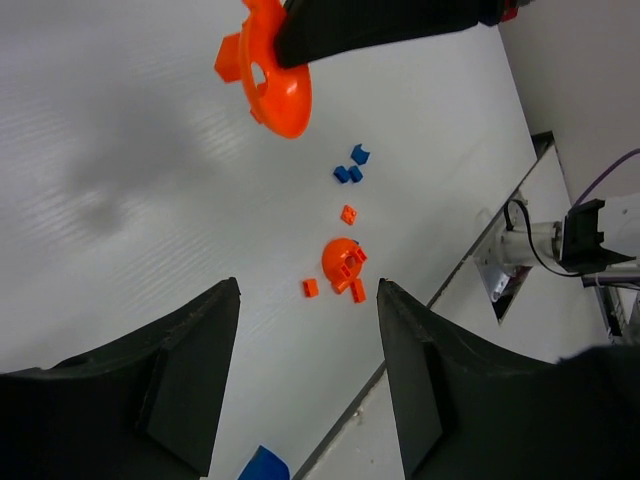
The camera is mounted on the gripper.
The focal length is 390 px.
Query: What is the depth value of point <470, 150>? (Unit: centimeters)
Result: 58.2 centimeters
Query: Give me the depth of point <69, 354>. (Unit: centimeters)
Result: 24.3 centimeters
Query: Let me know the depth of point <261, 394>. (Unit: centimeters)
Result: 33.0 centimeters
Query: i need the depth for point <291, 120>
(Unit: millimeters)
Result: 156 millimeters
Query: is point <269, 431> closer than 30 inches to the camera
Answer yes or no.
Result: yes
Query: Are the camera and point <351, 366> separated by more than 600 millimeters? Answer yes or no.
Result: no
